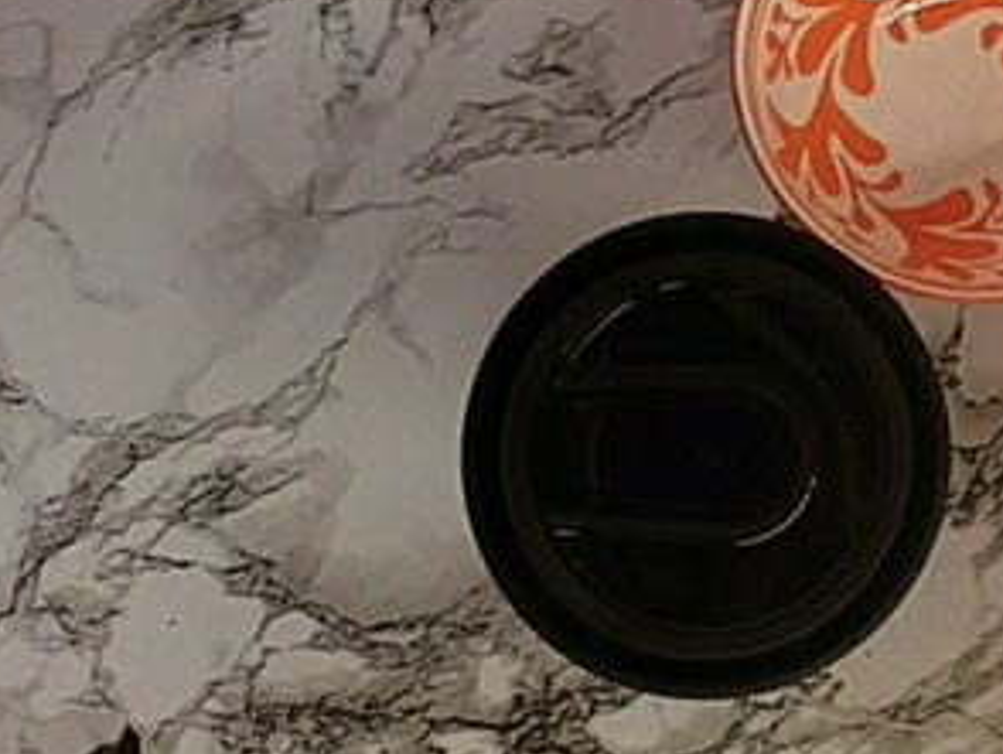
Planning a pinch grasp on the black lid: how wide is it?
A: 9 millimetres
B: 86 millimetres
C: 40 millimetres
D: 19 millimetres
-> B
